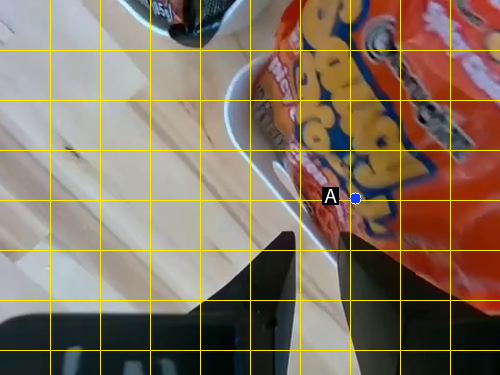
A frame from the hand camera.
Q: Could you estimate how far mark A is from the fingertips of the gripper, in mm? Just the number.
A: 19
